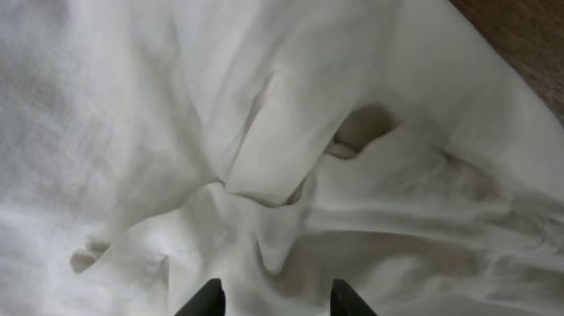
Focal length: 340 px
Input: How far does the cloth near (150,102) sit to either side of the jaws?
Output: 1.6 inches left, approximately.
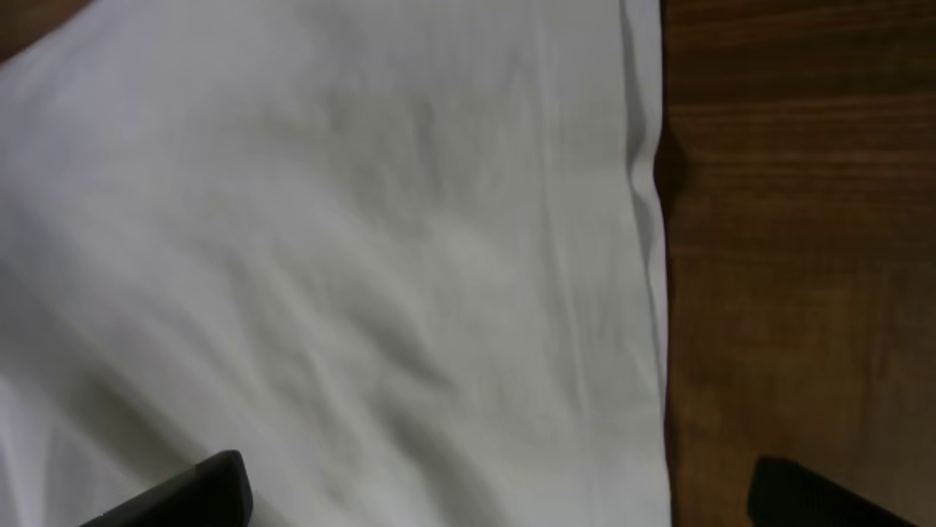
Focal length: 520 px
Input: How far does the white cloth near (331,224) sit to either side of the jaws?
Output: 2.7 inches left, approximately.
